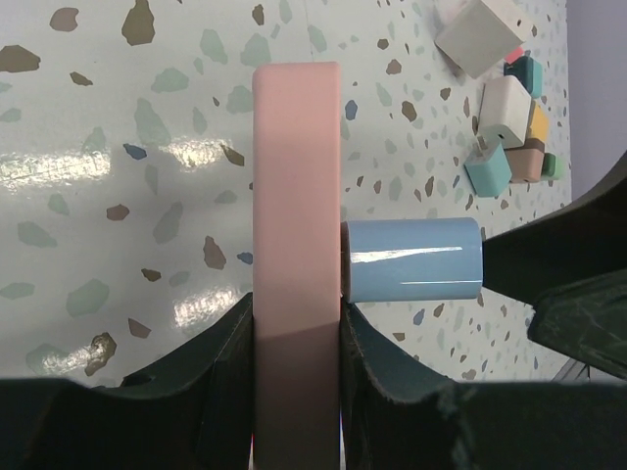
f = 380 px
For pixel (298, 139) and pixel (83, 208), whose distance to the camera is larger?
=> pixel (83, 208)
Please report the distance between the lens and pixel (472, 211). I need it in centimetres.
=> 40.4
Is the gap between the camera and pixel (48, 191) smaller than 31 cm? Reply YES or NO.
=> YES
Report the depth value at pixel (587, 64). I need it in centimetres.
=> 57.2
